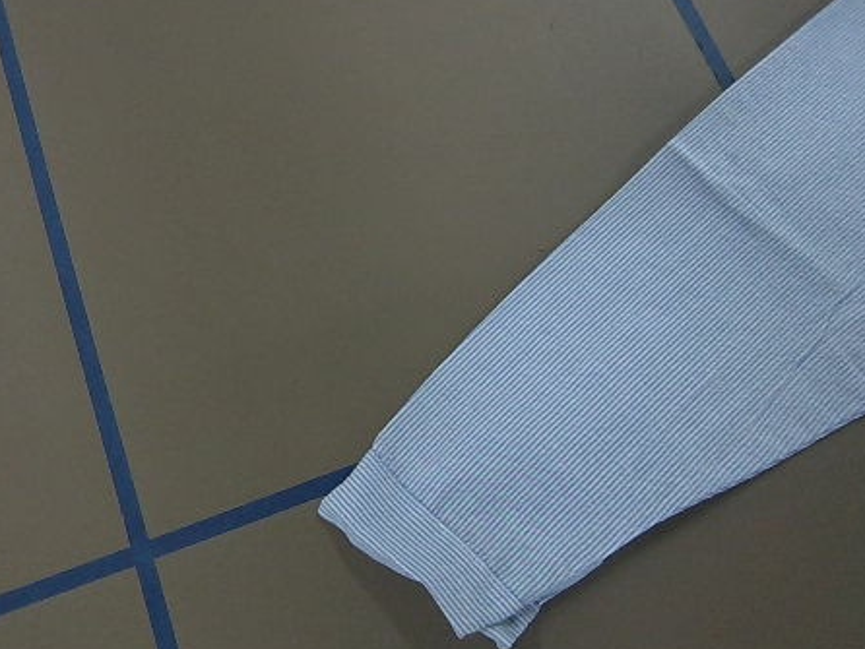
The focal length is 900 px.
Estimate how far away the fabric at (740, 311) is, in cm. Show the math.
Real span ≈ 16.8 cm
Edges: (629, 183), (838, 424)
Apparent span = sqrt((838 - 629)^2 + (424 - 183)^2) = 319 px
Depth = focal length * real span / apparent span = 900 * 16.8 / 319 = 47.4 cm
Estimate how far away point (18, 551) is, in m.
0.473
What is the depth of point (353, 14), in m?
0.561
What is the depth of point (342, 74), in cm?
54.9
